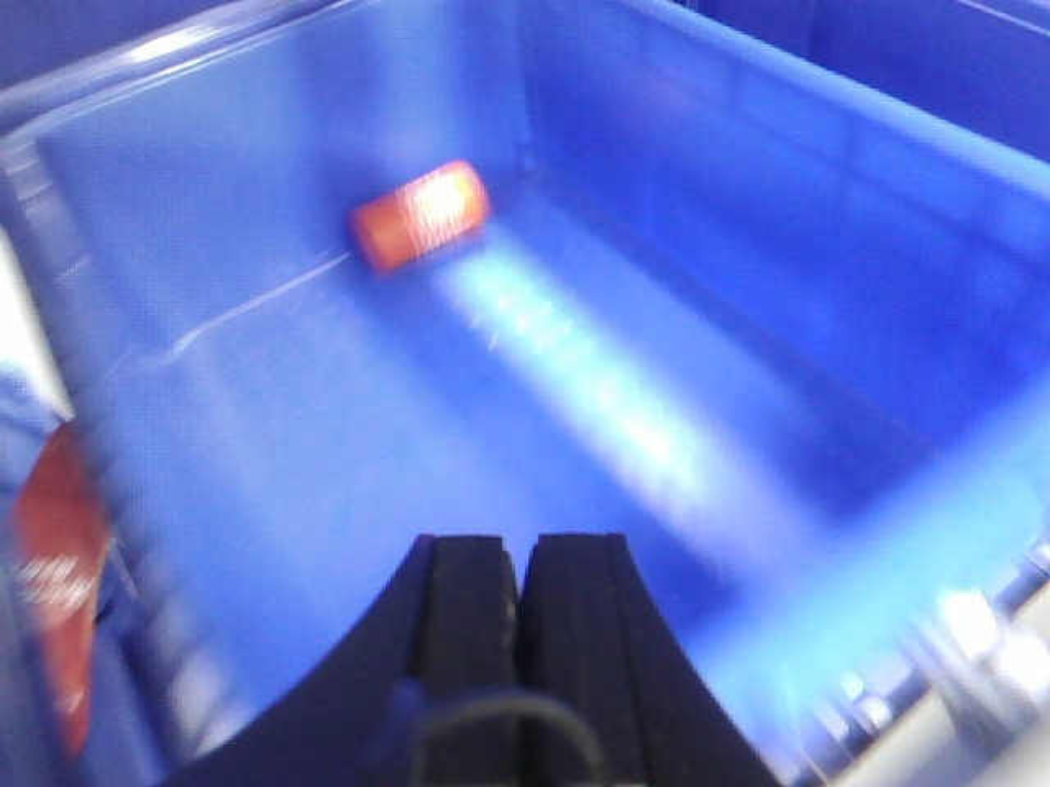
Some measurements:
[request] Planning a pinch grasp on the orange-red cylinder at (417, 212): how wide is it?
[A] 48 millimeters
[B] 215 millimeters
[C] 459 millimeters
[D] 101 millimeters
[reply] A
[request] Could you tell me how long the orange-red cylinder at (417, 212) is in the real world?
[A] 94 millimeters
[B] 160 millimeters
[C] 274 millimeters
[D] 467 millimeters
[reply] A
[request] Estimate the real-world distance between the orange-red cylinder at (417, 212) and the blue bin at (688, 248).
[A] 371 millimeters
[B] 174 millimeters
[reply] B
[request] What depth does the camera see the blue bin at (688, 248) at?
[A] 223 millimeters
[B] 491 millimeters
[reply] B
